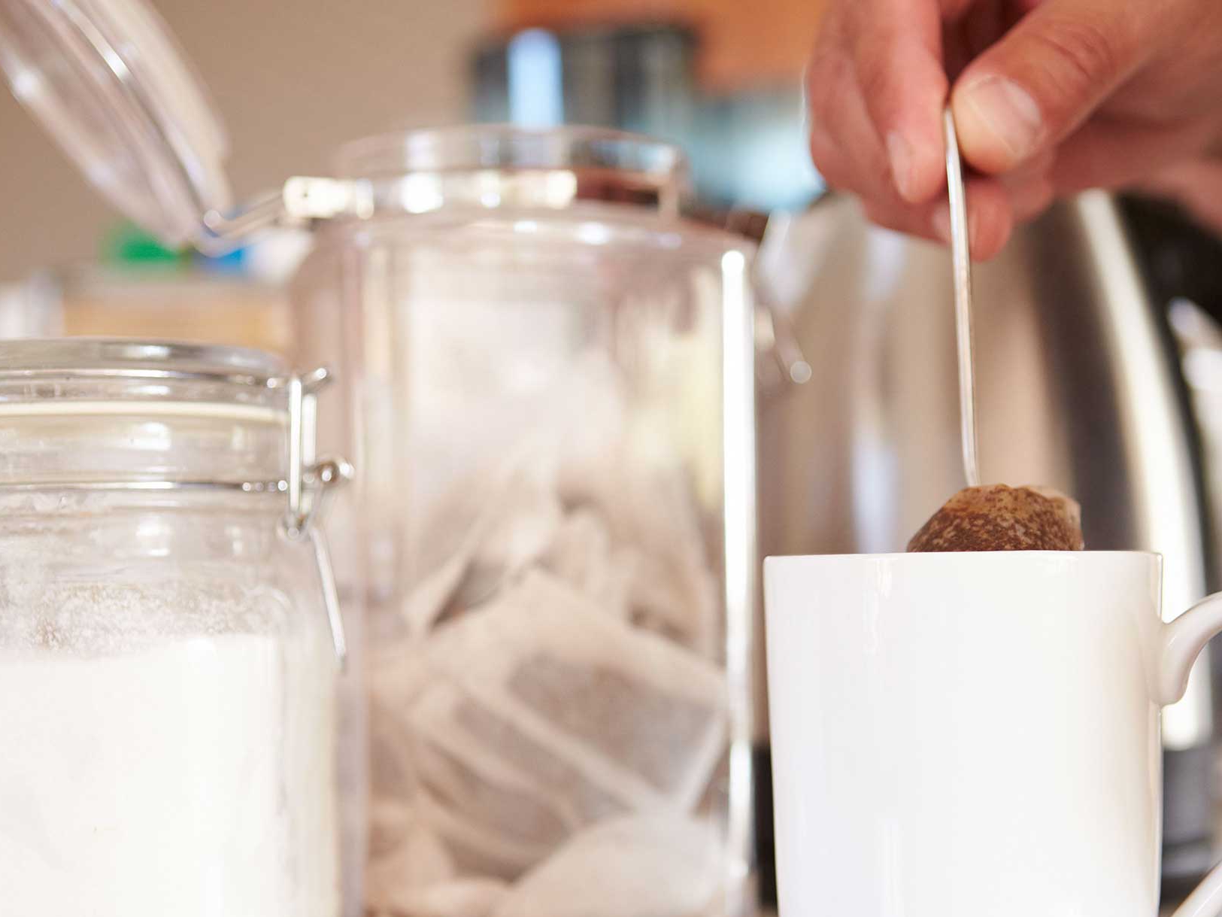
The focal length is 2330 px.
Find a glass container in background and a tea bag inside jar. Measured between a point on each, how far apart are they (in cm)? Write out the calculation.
Glass container in background: at (548, 548), depth ≈ 55.8 cm
Tea bag inside jar: at (573, 702), depth ≈ 56.1 cm
Gap across the image ≈ 3.8 cm
Depth gap = 56.1 − 55.8 = 0.3 cm
Total distance = √(gap across the image² + depth gap²) = √(3.8² + 0.3²) = 3.8 cm
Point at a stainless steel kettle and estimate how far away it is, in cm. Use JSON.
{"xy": [1043, 408], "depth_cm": 65.4}
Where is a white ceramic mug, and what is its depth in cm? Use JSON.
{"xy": [987, 811], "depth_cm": 46.9}
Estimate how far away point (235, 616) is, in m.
0.509
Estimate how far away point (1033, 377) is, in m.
0.656
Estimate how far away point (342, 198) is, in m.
0.572
